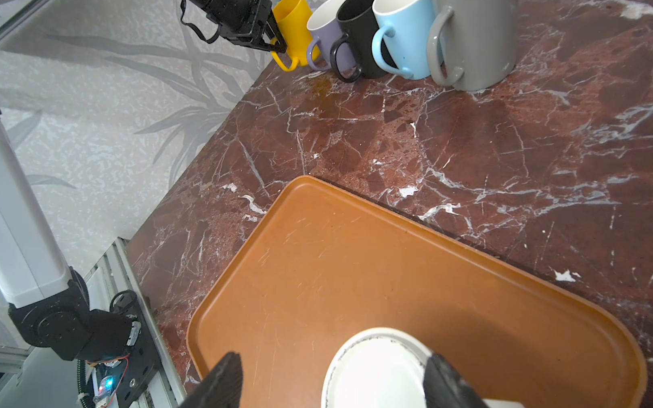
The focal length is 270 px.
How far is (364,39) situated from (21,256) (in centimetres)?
50.0

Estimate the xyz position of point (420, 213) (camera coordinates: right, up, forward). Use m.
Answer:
(0.102, -0.010, 0.297)

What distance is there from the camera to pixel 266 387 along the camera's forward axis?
28.2 cm

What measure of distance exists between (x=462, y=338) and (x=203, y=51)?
76.9cm

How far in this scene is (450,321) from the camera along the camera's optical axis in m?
0.230

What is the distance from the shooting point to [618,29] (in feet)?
0.947

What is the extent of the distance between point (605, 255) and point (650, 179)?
0.231 ft

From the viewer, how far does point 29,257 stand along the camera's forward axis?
12.23 inches

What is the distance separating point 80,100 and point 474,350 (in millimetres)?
768

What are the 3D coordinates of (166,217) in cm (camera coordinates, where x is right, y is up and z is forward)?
(-34.6, -2.8, 59.1)

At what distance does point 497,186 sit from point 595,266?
96mm

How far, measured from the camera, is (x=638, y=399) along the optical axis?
6.07 inches

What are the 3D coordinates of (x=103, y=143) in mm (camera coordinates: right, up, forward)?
(-487, 124, 602)

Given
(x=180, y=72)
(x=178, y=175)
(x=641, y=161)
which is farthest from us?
(x=178, y=175)

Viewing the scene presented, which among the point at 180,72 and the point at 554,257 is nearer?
the point at 554,257

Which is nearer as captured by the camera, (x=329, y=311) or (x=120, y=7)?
(x=329, y=311)

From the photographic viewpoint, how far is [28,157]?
53.3 cm

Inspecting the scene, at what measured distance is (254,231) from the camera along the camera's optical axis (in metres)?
0.400

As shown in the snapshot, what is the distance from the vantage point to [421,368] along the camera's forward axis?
0.153 meters

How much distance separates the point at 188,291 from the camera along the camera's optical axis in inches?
16.89

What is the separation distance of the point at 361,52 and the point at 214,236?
369 millimetres

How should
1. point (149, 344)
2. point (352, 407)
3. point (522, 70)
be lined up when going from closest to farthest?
1. point (352, 407)
2. point (522, 70)
3. point (149, 344)
